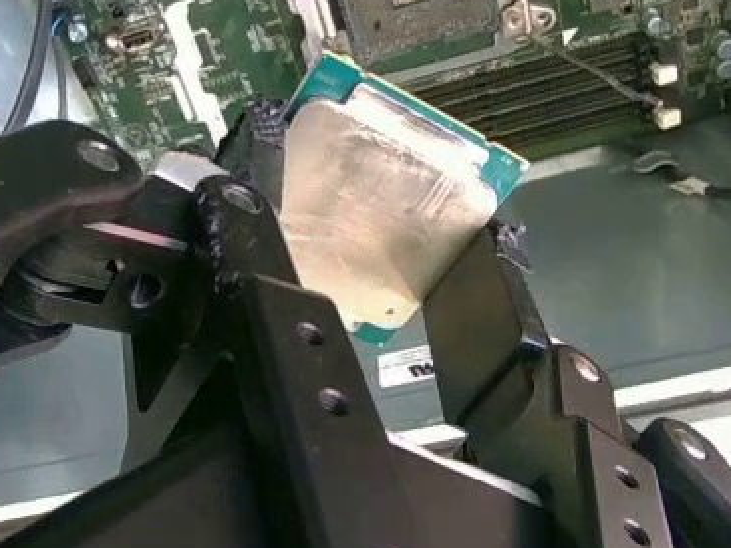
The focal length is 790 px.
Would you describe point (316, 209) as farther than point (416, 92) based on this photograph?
No

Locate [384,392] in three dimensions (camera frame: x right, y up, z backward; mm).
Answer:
(6, -40, -270)

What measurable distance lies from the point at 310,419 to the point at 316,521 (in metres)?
0.012

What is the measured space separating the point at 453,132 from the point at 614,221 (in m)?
0.191

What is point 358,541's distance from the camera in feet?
0.213

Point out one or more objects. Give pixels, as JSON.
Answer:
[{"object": "thin wire locking lever", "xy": [612, 80]}]

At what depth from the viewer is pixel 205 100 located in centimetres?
32.4

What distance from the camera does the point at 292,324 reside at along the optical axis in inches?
3.42

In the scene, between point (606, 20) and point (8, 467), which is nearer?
point (8, 467)

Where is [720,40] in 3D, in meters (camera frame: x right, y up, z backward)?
(0.141, 0.093, -0.319)

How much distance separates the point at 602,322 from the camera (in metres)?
0.270

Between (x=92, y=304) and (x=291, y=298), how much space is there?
2.9 cm

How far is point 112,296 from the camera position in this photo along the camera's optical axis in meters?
0.103

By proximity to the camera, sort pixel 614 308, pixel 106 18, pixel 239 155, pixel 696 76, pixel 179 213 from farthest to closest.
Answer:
pixel 696 76
pixel 106 18
pixel 614 308
pixel 239 155
pixel 179 213

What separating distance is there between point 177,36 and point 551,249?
16.8 centimetres

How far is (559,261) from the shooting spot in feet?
0.993

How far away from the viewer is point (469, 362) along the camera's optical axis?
13.7cm

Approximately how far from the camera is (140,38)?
302 millimetres
